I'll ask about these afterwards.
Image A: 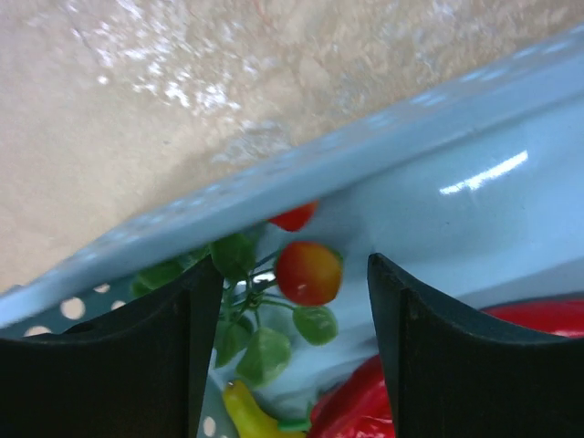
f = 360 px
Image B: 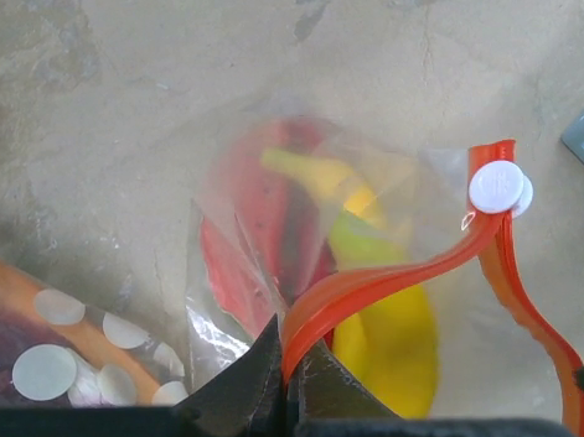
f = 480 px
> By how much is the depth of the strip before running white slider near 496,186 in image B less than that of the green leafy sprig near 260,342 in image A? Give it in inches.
1.0 in
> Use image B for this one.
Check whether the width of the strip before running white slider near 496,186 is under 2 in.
Yes
